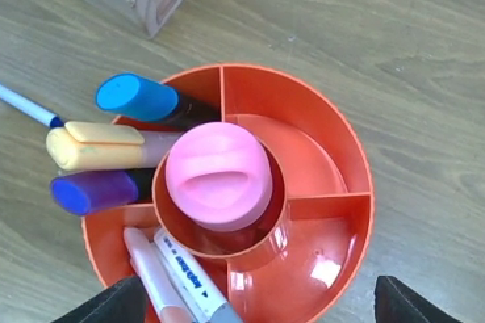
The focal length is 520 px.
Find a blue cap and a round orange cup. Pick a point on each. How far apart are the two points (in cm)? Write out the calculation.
Blue cap: pixel (133, 96), depth ≈ 23.1 cm
Round orange cup: pixel (288, 273), depth ≈ 33.9 cm
Difference in the image plane ≈ 11.6 cm
Depth difference = 33.9 − 23.1 = 10.8 cm
Straight-line distance = √(difference in the image plane² + depth difference²) = √(11.6² + 10.8²) = 15.8 cm
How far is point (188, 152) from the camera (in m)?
0.201
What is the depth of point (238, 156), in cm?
19.8
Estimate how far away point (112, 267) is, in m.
0.269
